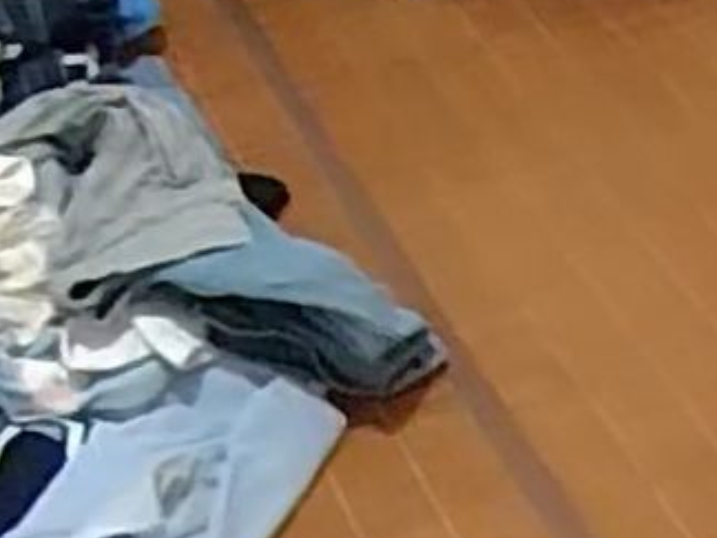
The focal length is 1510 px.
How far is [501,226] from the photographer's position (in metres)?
1.34

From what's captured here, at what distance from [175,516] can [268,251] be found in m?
0.20

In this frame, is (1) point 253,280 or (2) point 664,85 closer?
(1) point 253,280

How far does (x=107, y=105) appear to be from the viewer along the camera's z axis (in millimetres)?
1228

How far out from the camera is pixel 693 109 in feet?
4.65

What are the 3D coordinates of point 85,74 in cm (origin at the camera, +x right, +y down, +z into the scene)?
(-23.4, -16.7, 127.9)

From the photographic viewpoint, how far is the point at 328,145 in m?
1.40

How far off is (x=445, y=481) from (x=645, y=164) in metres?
0.41

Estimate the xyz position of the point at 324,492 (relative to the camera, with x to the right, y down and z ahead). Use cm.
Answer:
(-2.5, 16.3, 110.4)

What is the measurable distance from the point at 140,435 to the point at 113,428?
0.02 metres

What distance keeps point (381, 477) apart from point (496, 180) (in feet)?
1.19

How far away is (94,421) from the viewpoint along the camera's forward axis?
1091 millimetres

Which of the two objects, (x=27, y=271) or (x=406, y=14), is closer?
(x=27, y=271)

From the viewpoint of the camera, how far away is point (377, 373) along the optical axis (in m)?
1.14

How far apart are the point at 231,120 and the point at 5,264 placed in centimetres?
36.1

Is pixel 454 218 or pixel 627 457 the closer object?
pixel 627 457

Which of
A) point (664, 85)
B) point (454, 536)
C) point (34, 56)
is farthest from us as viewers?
point (664, 85)

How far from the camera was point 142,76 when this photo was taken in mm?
1332

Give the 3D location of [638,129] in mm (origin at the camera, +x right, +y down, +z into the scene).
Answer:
(254, -127, 1399)

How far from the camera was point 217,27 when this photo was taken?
1486mm

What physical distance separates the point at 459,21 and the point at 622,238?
12.05 inches

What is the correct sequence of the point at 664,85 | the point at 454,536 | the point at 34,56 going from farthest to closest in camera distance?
1. the point at 664,85
2. the point at 34,56
3. the point at 454,536

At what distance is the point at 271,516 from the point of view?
108.7 centimetres
